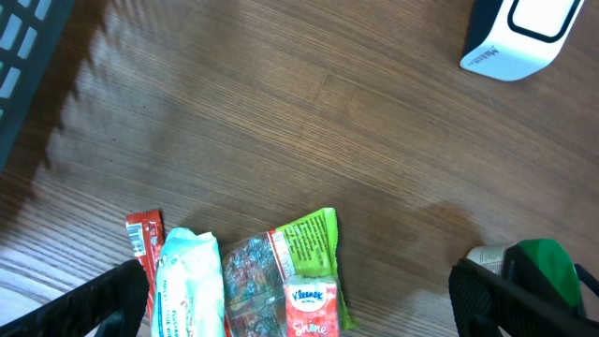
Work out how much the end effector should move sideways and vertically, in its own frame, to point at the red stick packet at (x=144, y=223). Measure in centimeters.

Move 16.0cm to the left and 11.5cm down.

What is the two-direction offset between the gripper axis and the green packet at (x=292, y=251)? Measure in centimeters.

It's 0.8cm to the left and 14.2cm down in the gripper's frame.

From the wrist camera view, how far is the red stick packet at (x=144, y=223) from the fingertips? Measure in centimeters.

roughly 26.9cm

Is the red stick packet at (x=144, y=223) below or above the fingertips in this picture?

The red stick packet at (x=144, y=223) appears above the fingertips in the picture.

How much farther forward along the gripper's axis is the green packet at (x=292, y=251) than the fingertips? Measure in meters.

About 0.173m, forward only.

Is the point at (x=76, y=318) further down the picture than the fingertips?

Yes.

